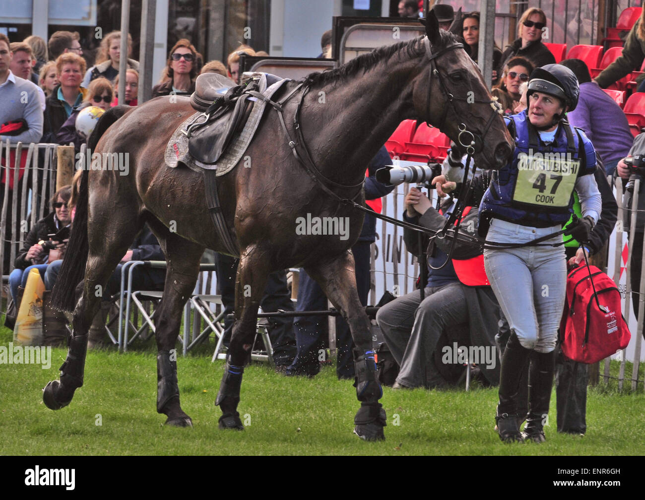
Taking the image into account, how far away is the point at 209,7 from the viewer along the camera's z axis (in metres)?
18.5

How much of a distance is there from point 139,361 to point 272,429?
2923 millimetres

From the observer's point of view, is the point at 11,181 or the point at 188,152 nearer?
the point at 188,152

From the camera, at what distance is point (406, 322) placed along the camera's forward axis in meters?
8.51

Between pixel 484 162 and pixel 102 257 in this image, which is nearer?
pixel 484 162

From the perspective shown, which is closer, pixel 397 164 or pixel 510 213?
pixel 510 213

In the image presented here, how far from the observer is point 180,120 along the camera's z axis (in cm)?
723

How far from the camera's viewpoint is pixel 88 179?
7.69 meters

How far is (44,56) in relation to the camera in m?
15.9

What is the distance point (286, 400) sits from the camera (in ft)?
25.7

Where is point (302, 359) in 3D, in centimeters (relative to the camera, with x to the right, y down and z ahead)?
(-16, 91, 888)

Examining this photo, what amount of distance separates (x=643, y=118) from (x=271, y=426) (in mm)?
6222

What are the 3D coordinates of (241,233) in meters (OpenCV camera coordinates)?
(-0.47, -0.10, 6.29)

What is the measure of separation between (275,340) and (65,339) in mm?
2258

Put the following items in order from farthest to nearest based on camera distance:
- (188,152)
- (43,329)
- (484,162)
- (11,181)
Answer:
(11,181) → (43,329) → (188,152) → (484,162)

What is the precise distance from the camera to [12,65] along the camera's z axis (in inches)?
559

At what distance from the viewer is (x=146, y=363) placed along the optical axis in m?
9.31

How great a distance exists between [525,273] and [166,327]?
99.5 inches

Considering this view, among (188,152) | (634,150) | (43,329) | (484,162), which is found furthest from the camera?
(43,329)

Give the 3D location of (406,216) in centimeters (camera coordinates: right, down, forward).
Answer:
(63, -25, 814)

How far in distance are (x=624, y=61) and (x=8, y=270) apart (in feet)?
23.6

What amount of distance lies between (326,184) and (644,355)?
4384mm

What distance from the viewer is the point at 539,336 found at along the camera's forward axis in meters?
6.38
